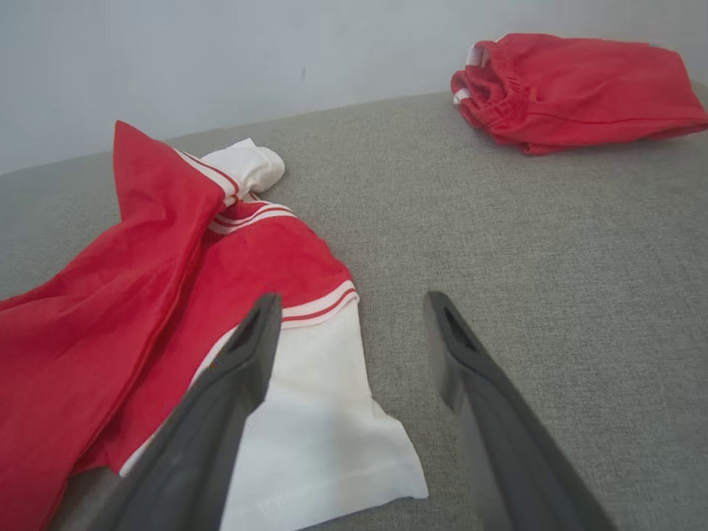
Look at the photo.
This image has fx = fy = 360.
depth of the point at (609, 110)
0.239 m

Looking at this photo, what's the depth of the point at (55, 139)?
0.616 m

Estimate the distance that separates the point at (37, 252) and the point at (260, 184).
0.205 m

